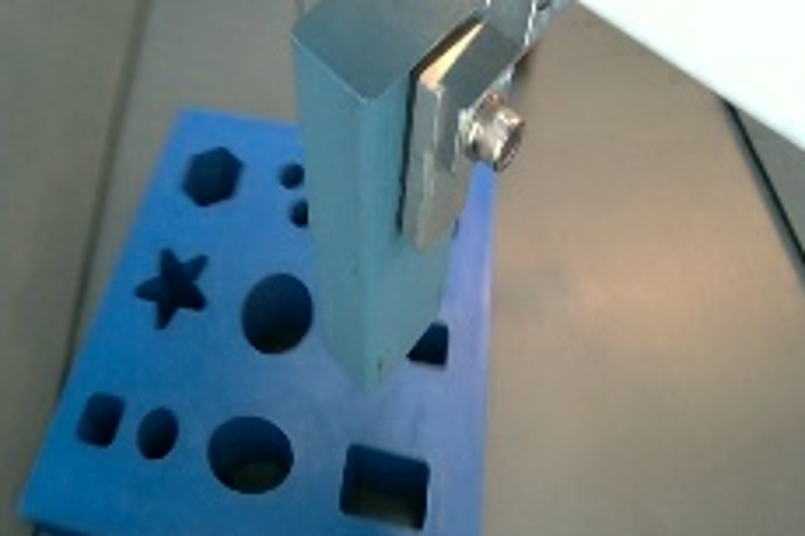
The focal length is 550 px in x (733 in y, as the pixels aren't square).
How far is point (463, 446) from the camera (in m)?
0.286
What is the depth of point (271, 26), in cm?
52.2
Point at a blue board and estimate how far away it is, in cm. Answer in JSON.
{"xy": [208, 432], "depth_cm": 29.0}
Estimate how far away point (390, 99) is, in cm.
12.0
